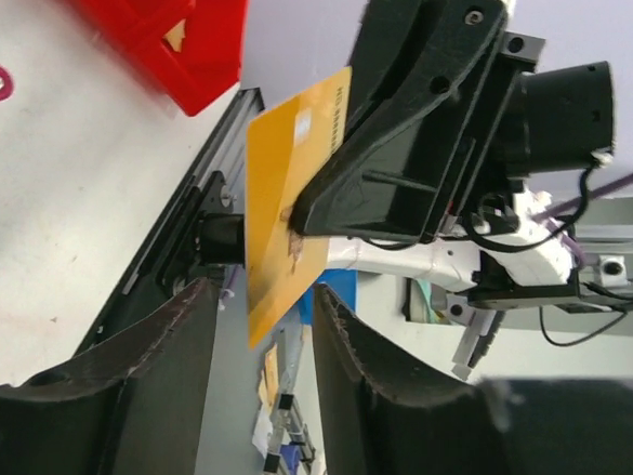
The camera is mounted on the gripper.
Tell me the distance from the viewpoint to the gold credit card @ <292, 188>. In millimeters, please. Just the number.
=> 143
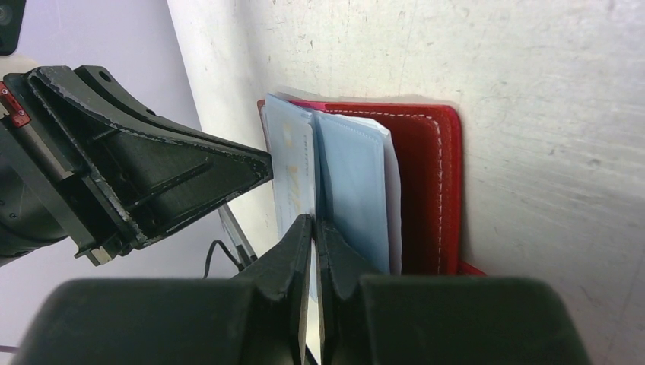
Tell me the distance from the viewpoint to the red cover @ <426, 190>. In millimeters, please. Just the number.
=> 89
